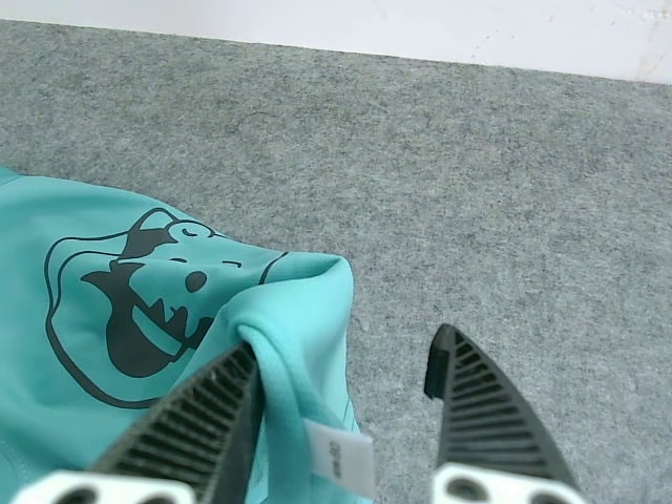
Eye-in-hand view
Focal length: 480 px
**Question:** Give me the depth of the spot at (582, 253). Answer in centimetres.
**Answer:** 29.1

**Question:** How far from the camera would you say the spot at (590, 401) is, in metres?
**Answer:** 0.247

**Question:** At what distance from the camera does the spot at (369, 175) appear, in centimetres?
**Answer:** 31.6

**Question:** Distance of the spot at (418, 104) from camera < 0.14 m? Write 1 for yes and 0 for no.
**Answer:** 0

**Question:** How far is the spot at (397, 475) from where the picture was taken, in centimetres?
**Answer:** 22.7

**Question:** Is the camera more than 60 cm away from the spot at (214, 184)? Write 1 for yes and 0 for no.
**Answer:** 0

